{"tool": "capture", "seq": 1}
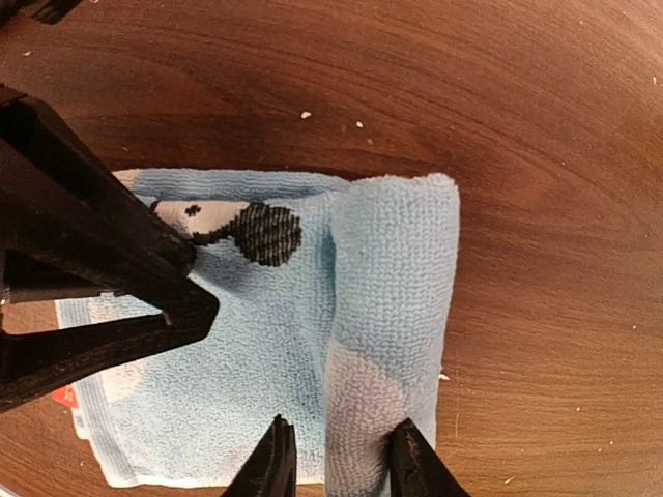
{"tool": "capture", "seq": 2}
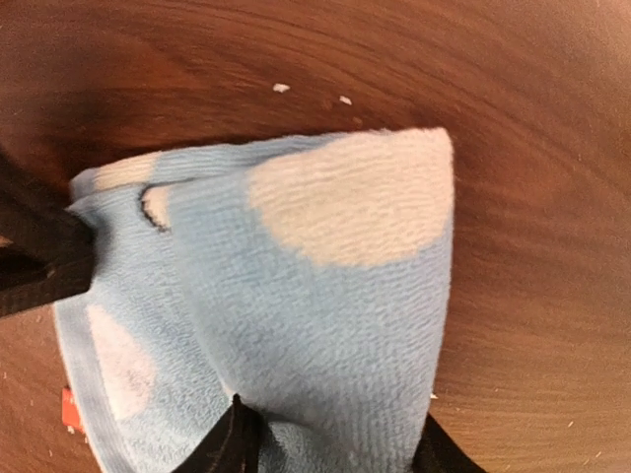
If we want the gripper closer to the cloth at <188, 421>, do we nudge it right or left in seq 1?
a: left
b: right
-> a
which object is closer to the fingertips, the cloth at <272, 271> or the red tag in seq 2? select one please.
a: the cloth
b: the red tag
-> a
